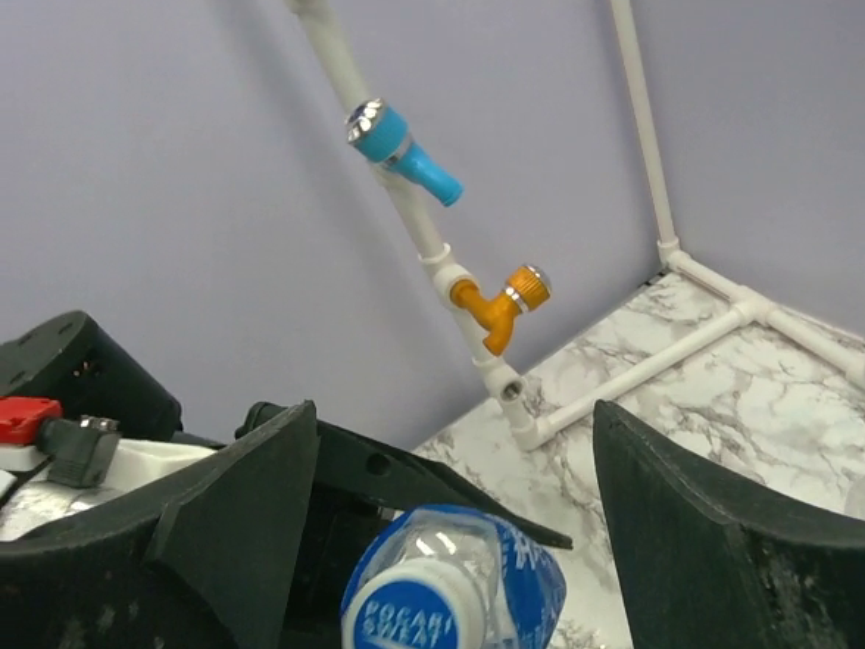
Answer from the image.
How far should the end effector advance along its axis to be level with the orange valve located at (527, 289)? 11.0in along the approach axis.
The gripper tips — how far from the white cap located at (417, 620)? Approximately 1.9in.
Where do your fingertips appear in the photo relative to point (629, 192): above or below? The fingertips appear below point (629, 192) in the photo.
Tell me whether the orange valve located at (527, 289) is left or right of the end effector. The orange valve located at (527, 289)? right.
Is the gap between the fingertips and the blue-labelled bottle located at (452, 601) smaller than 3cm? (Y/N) N
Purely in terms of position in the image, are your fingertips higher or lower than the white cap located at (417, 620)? In the image, the fingertips appear higher than the white cap located at (417, 620).
